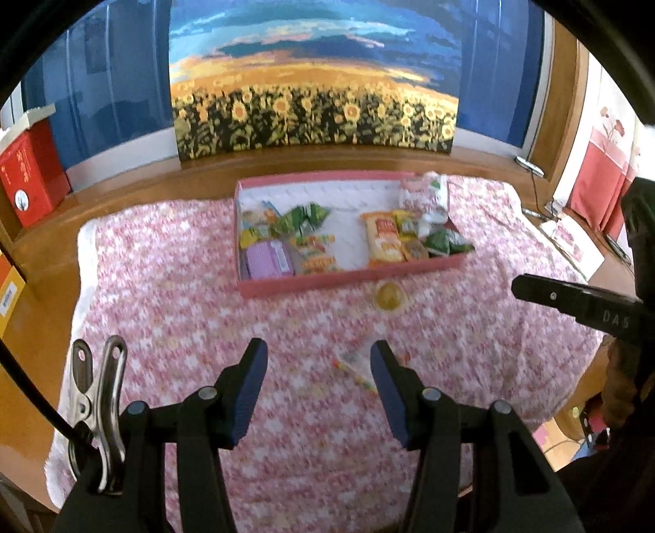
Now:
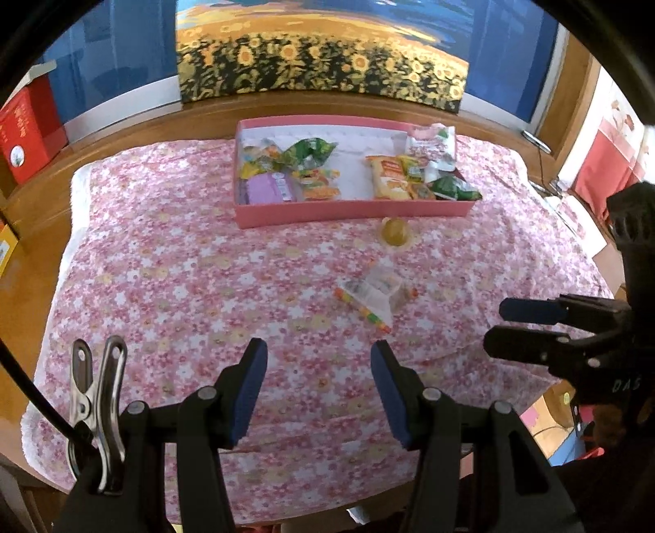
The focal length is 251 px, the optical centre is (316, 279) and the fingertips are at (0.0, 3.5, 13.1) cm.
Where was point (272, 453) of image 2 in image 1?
[280, 502]
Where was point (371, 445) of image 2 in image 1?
[364, 494]
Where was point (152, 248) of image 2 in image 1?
[161, 318]
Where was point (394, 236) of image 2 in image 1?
[388, 301]
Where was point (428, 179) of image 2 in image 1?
[422, 233]
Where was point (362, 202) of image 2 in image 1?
[357, 271]
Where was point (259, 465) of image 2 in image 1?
[270, 512]
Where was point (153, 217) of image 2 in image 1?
[160, 286]
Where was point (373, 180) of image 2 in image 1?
[368, 241]
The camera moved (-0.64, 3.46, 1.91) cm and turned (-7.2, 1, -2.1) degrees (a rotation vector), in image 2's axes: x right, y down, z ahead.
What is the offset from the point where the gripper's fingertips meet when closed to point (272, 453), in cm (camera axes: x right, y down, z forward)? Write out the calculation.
In image 1: (280, 502)
Lens distortion: too large to triangulate
Depth by eye ~ 12.0 cm
Right of the camera ~ -2.6 cm
Down from the camera ~ 10.2 cm
From the fingertips = (right, down, depth) - fingertips = (-2.6, 10.2, 12.0) - (0.0, 3.5, 13.1) = (-2.6, 6.7, -1.1) cm
Between the fingers? no
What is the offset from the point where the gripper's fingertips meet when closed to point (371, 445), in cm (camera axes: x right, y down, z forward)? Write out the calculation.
In image 1: (364, 494)
Lens distortion: too large to triangulate
Depth by eye ~ 12.5 cm
Right of the camera ~ 3.3 cm
Down from the camera ~ 9.9 cm
From the fingertips = (right, down, depth) - fingertips = (3.3, 9.9, 12.5) - (0.0, 3.5, 13.1) = (3.3, 6.4, -0.6) cm
Between the fingers? no
